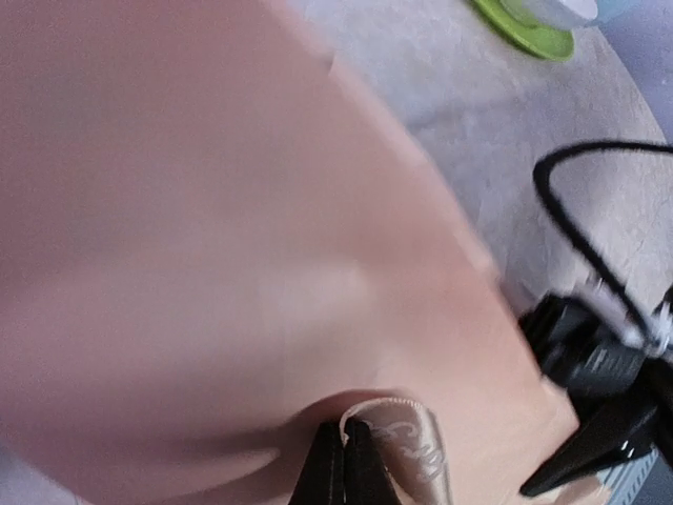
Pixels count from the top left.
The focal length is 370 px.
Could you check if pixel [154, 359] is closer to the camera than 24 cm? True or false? true
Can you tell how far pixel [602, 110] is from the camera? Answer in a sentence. Seen from the camera, pixel [602, 110] lies at a depth of 31.9 cm.
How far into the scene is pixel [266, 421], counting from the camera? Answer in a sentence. Looking through the camera, pixel [266, 421] is about 9.9 cm away.
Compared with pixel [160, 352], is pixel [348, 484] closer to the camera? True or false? true
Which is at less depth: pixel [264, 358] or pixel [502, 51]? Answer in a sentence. When pixel [264, 358] and pixel [502, 51] are compared by distance to the camera, the closer is pixel [264, 358].
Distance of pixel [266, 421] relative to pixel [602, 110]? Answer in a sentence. Taking depth into account, pixel [602, 110] and pixel [266, 421] are 43.6 cm apart.
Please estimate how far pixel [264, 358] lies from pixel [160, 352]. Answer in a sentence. The estimated distance from pixel [160, 352] to pixel [264, 358] is 3.1 cm.
